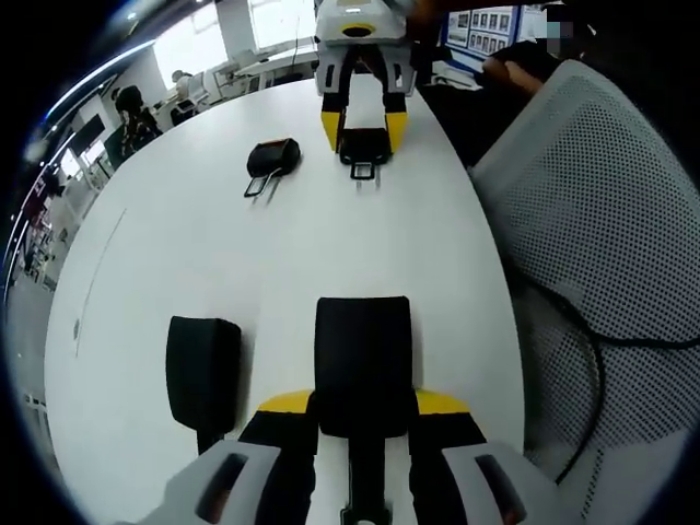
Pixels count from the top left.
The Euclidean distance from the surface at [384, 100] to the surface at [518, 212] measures 17 centimeters.
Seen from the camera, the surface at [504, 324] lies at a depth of 14 centimeters.
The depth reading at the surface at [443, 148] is 23 centimeters.
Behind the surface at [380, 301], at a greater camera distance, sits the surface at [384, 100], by 7 centimeters.
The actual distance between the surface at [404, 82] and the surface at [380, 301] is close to 21 centimeters.
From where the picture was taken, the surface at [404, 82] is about 16 centimeters away.
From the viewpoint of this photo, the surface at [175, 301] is 16 centimeters away.
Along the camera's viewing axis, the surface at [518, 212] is 16 centimeters out.
